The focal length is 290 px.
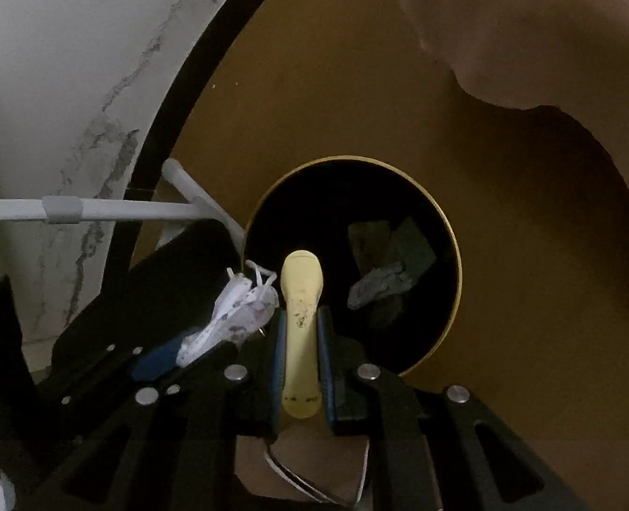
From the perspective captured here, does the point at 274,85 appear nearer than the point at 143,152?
Yes

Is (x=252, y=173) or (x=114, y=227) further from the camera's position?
(x=114, y=227)

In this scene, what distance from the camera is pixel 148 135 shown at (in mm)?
740

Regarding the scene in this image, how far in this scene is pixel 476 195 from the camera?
0.482m

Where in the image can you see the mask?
(237, 312)

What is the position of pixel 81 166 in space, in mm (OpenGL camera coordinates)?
(-682, 264, -616)

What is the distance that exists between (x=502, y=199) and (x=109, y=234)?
117.3 centimetres

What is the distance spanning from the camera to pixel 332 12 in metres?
0.559

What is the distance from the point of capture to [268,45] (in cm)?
65.5

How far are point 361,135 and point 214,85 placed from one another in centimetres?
52.4

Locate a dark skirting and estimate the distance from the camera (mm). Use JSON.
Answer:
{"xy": [194, 73], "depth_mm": 709}

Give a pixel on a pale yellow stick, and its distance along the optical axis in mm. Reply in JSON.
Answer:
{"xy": [300, 316], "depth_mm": 119}

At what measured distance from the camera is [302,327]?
0.382 ft

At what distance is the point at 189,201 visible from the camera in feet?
2.577

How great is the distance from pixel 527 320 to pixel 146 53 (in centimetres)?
110.8

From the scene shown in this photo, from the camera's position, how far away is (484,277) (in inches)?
19.21

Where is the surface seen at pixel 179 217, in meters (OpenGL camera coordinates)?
(-0.330, 0.094, -0.649)

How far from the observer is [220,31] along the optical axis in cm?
65.3

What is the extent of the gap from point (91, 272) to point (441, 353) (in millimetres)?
1184
